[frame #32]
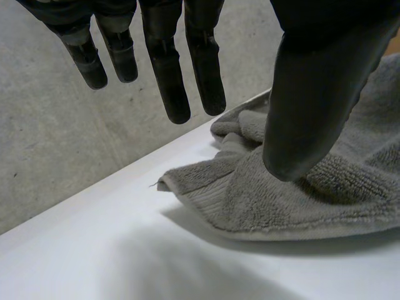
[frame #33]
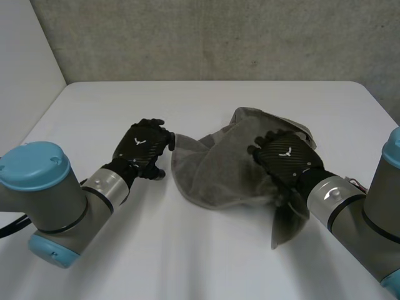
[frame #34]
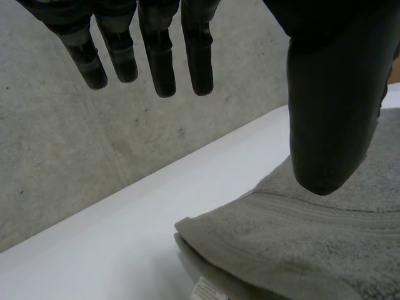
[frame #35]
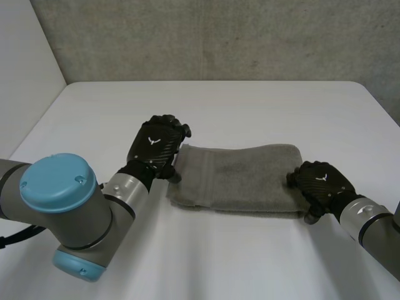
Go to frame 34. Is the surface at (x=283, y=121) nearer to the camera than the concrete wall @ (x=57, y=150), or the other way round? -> the concrete wall @ (x=57, y=150)
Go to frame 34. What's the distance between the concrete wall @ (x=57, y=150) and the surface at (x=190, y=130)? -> 36.2 cm
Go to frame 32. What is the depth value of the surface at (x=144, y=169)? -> 57.0 cm
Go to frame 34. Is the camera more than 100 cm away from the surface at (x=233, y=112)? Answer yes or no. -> no
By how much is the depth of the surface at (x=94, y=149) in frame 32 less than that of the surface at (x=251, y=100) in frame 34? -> 27.3 cm
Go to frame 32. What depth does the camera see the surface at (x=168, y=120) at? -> 72.0 cm
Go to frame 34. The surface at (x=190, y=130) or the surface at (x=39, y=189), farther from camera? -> the surface at (x=190, y=130)
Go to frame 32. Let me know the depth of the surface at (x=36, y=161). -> 54.0 cm
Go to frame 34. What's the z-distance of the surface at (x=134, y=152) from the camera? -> 66.6 cm
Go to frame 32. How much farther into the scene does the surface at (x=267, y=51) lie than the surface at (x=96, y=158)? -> 33.7 cm
